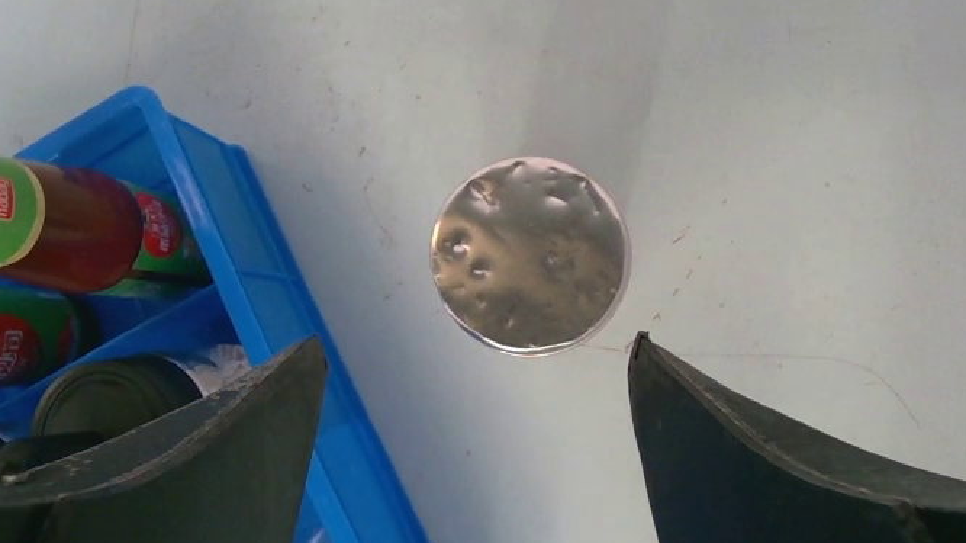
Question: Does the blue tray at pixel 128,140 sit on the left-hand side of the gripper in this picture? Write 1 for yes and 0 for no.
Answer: 1

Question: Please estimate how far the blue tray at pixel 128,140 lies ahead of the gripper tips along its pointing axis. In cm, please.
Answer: Roughly 15.2 cm ahead of the tips.

